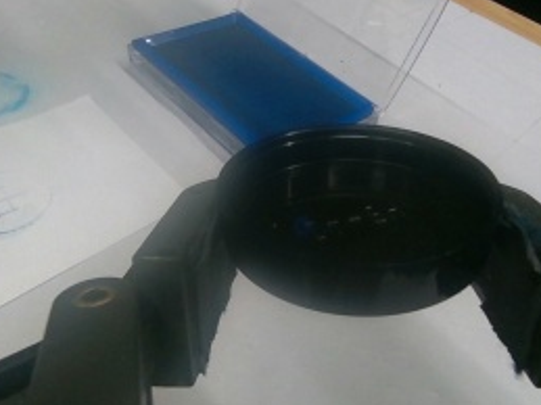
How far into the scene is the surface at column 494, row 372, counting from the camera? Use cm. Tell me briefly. Around 18cm.
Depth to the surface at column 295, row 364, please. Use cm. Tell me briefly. I'd say 18cm.
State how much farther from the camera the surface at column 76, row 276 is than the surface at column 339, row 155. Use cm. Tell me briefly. 10cm farther.
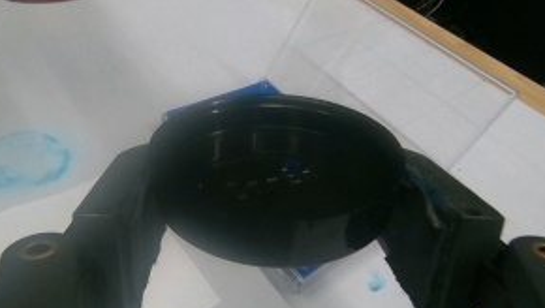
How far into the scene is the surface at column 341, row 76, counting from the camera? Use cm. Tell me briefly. Around 28cm.
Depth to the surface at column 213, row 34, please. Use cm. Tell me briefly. I'd say 36cm.
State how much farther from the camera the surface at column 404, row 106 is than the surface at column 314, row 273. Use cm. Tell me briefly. 5cm farther.
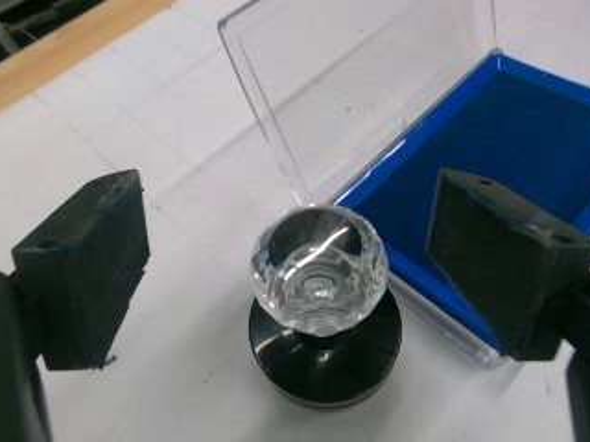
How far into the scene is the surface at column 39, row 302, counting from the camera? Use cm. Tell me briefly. Around 7cm.
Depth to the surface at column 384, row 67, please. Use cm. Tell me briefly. I'd say 24cm.
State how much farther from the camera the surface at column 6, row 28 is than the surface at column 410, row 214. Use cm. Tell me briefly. 109cm farther.
